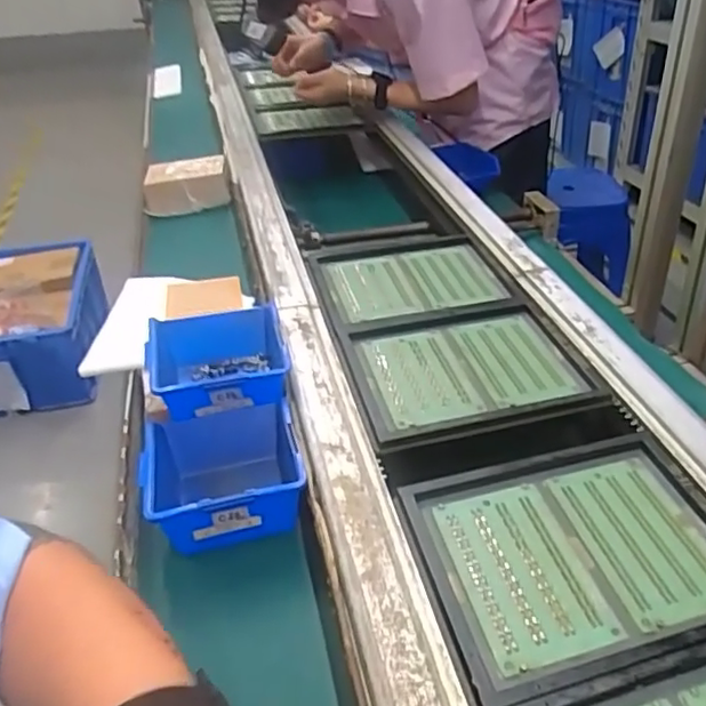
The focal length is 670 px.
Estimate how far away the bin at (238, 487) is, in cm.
57.1
